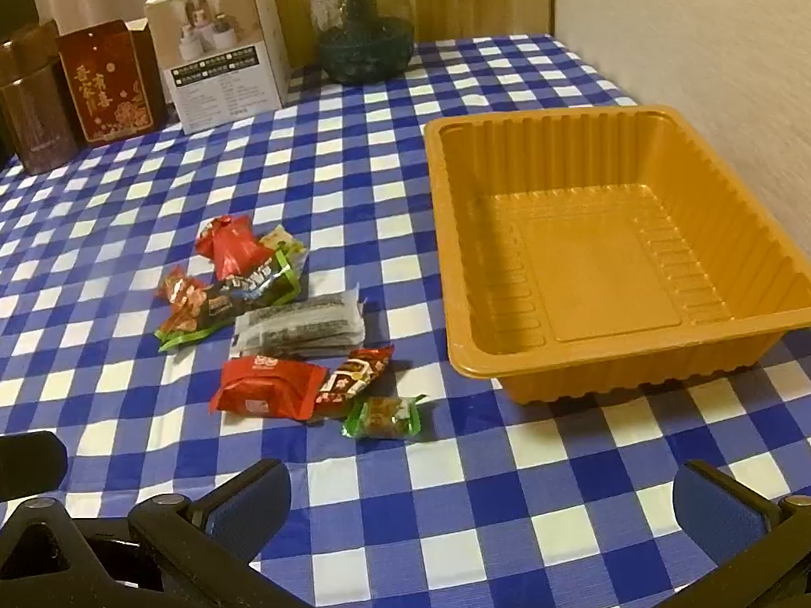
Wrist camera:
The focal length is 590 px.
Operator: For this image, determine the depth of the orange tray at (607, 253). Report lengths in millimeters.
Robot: The orange tray at (607, 253) sits about 423 mm away.
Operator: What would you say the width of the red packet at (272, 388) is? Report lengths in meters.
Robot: It measures about 0.034 m.
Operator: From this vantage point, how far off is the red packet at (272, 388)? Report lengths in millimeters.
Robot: Somewhere near 320 mm.
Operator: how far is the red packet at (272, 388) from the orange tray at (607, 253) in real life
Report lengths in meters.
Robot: About 0.252 m apart.
